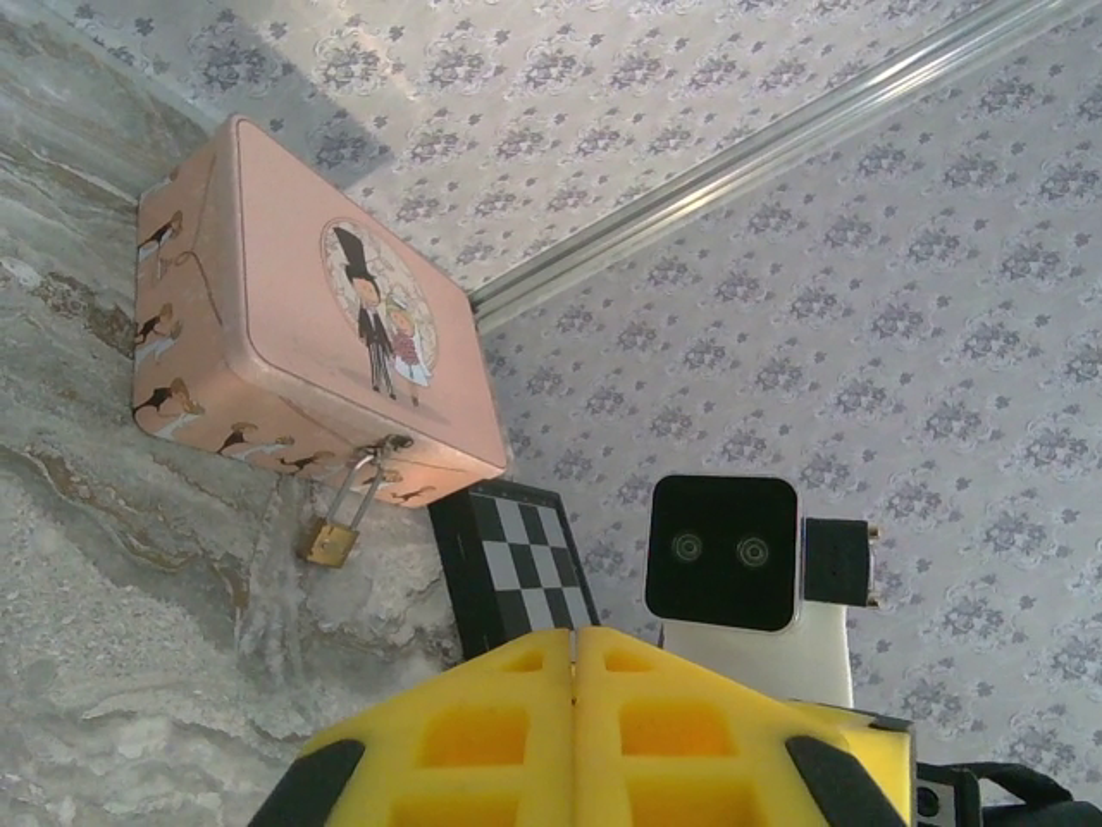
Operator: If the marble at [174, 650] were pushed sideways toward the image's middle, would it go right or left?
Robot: right
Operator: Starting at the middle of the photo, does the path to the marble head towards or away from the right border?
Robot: away from
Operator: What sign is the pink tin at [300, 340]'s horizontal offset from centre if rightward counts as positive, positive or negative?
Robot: negative
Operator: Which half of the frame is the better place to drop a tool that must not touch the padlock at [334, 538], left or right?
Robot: right
